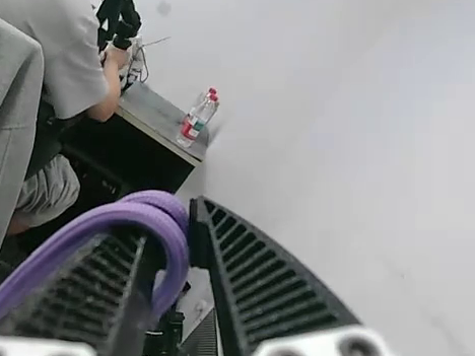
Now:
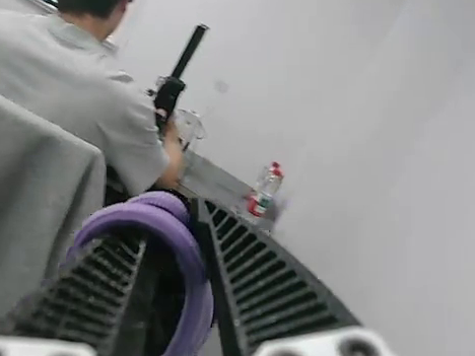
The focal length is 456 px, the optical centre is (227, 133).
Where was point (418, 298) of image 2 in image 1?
[337, 213]
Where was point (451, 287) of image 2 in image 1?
[367, 203]
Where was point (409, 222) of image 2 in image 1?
[335, 148]
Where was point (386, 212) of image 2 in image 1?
[315, 139]
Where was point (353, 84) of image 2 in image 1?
[295, 18]
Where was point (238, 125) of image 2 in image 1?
[178, 50]
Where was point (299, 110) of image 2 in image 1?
[241, 39]
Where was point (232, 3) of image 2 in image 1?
out of view
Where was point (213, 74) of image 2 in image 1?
out of view
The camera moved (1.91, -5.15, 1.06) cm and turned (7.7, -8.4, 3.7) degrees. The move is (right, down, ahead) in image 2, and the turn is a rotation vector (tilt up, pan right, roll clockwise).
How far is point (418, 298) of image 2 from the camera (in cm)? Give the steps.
Same point in image 1: (337, 213)
Lens distortion: small
Without the rotation = (337, 213) rotated by (-7.7, 8.4, -3.7) degrees = (424, 274)
Disparity in y = 274 - 298 = -24 px
Pixels from centre = 274 - 133 = 141 px
Depth = (focal length * move down - pixels from centre * move ahead) / disparity = (456 * (-5.15) - 141 * 1.06) / (-24) = (-2348.4 - 149.46) / (-24) = -2497.86 / (-24) = 104.1 cm
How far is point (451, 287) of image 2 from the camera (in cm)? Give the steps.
Same point in image 1: (367, 203)
Lens distortion: small
Without the rotation = (367, 203) rotated by (-7.7, 8.4, -3.7) degrees = (457, 261)
Disparity in y = 261 - 287 = -26 px
Pixels from centre = 261 - 133 = 128 px
Depth = (focal length * move down - pixels from centre * move ahead) / disparity = (456 * (-5.15) - 128 * 1.06) / (-26) = (-2348.4 - 135.68) / (-26) = -2484.08 / (-26) = 95.5 cm
